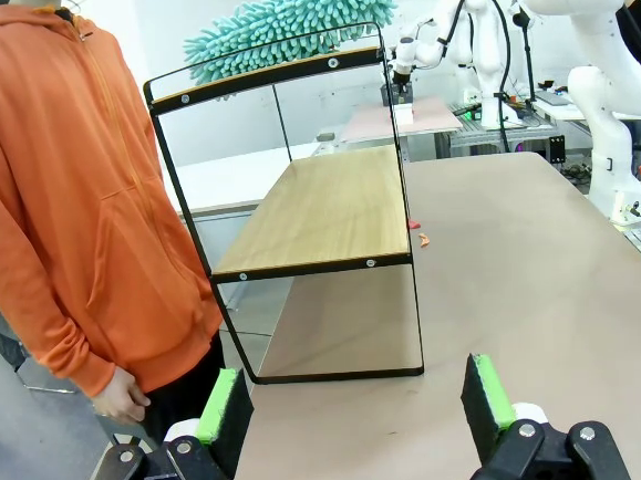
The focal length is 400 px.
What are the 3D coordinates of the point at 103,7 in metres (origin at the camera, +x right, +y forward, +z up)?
(-1.081, 1.555, 1.170)

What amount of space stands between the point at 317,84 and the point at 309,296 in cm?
311.1

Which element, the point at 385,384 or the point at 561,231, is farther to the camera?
the point at 561,231

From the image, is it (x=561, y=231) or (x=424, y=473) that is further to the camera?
(x=561, y=231)

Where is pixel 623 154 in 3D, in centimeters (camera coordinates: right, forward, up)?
(75.1, 77.8, 21.9)

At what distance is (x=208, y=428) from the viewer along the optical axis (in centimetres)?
10.3

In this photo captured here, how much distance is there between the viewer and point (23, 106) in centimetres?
40.3

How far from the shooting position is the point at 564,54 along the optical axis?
2.791m

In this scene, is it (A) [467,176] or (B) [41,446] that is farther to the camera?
(B) [41,446]

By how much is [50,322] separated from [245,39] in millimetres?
456

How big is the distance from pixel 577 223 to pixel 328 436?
58.4 cm

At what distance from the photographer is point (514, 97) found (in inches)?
87.19

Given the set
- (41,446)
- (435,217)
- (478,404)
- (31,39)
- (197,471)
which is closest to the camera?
(197,471)

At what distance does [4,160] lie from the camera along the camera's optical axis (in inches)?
15.82

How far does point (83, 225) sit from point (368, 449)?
0.464m

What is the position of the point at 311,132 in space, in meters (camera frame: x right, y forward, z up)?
(-0.080, 3.518, 0.970)

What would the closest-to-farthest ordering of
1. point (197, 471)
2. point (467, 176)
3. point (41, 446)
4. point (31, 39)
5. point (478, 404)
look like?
point (197, 471)
point (478, 404)
point (31, 39)
point (467, 176)
point (41, 446)

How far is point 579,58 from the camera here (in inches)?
109.50

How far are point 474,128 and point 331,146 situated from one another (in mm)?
807

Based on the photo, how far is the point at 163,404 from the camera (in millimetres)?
653

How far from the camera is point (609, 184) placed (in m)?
0.823

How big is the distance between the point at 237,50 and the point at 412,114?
1.730 metres

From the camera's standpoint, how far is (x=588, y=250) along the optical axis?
559 mm
